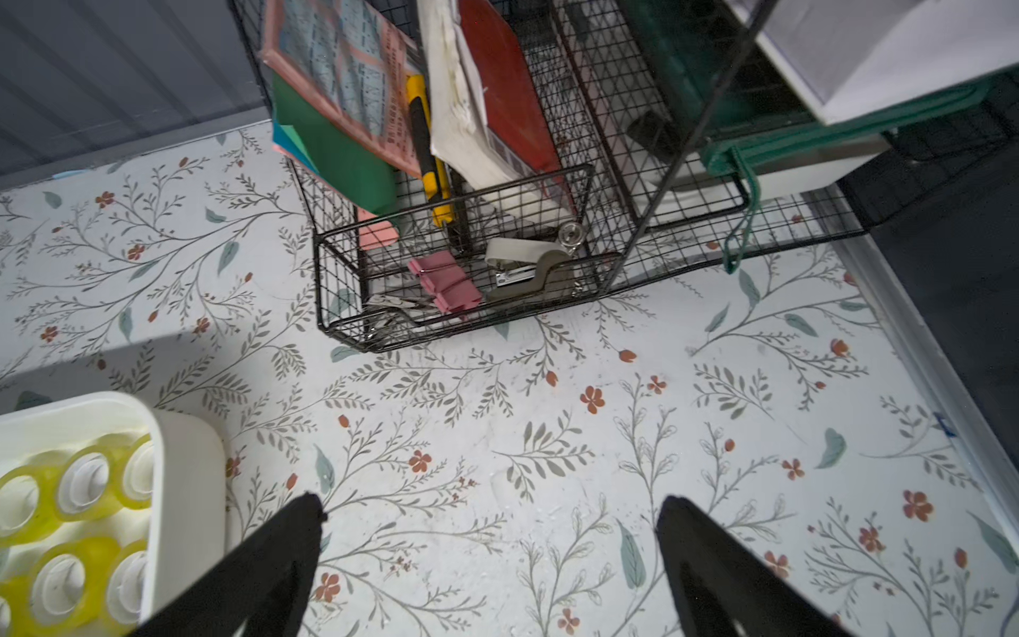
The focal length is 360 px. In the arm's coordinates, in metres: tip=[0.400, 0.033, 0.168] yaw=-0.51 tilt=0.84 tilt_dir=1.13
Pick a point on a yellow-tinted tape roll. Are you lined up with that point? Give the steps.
Yellow-tinted tape roll: at (72, 567)
Going straight down, the gripper lands at: (516, 485)
Error right in the picture ~ -0.307 m
Error up in the picture ~ -0.051 m
Picture right, in the arm's axes = (cos(yaw), sin(yaw)) = (cos(-0.51), sin(-0.51)) = (0.873, -0.488)
Picture up, in the arm's axes = (-sin(yaw), cos(yaw)) = (0.488, 0.873)
Move = error right * picture right + error up * picture up = -0.307 * (0.873, -0.488) + (-0.051) * (0.488, 0.873) = (-0.293, 0.105) m
New position = tip + move = (0.400, 0.033) + (-0.293, 0.105) = (0.107, 0.138) m
Length of the move = sqrt((-0.293)**2 + 0.105**2) = 0.311 m
Lined up (within 0.02 m)? 0.311 >= 0.02, so no
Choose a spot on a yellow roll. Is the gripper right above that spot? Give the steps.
Yellow roll: at (132, 472)
Going straight down, the gripper lands at: (516, 485)
Error right in the picture ~ -0.266 m
Error up in the picture ~ 0.006 m
Picture right, in the arm's axes = (cos(yaw), sin(yaw)) = (cos(-0.51), sin(-0.51)) = (0.873, -0.488)
Picture up, in the arm's axes = (-sin(yaw), cos(yaw)) = (0.488, 0.873)
Move = error right * picture right + error up * picture up = -0.266 * (0.873, -0.488) + 0.006 * (0.488, 0.873) = (-0.229, 0.135) m
New position = tip + move = (0.400, 0.033) + (-0.229, 0.135) = (0.171, 0.168) m
Length of the move = sqrt((-0.229)**2 + 0.135**2) = 0.266 m
Lined up (within 0.02 m)? 0.266 >= 0.02, so no
